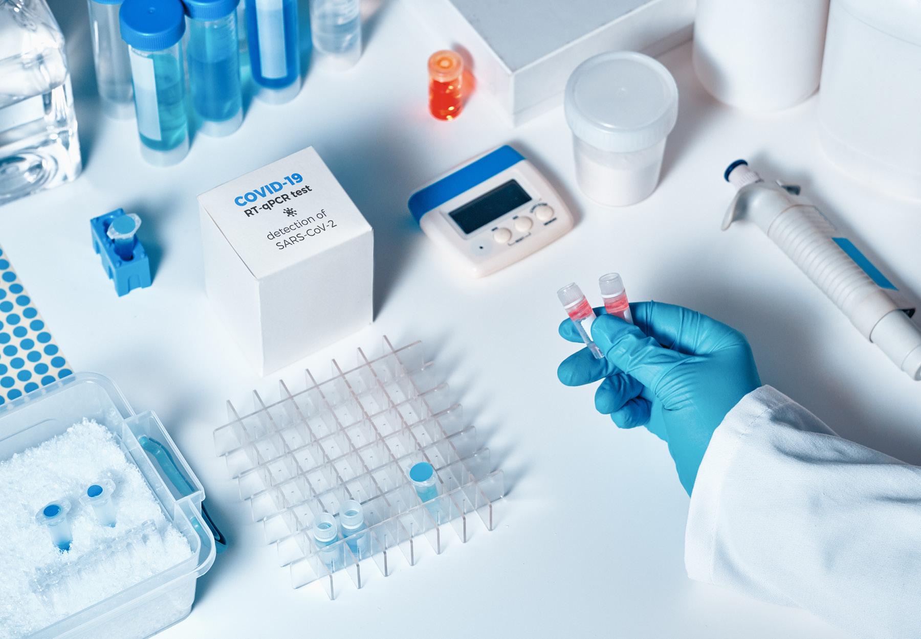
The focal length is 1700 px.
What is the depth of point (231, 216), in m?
0.893
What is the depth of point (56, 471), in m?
0.870
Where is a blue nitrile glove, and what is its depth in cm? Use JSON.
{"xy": [665, 375], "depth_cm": 89.2}
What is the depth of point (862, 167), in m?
1.005
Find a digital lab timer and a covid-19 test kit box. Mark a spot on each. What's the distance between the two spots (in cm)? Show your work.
Digital lab timer: pixel (490, 212), depth ≈ 98.1 cm
Covid-19 test kit box: pixel (286, 259), depth ≈ 88.0 cm
Offset in the image plane ≈ 11.1 cm
Depth offset = 98.1 − 88.0 = 10.1 cm
Straight-line distance = √(offset in the image plane² + depth offset²) = √(11.1² + 10.1²) = 15.0 cm
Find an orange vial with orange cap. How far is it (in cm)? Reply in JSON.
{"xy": [445, 85], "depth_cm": 100.9}
